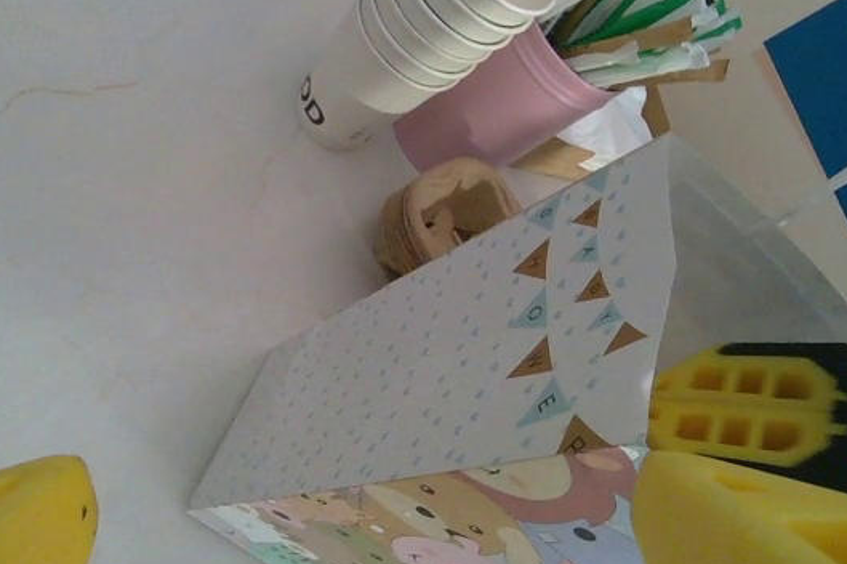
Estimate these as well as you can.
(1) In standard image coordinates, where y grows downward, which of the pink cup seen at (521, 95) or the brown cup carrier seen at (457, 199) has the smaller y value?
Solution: The pink cup
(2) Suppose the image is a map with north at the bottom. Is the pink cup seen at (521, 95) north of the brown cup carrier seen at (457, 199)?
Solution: No
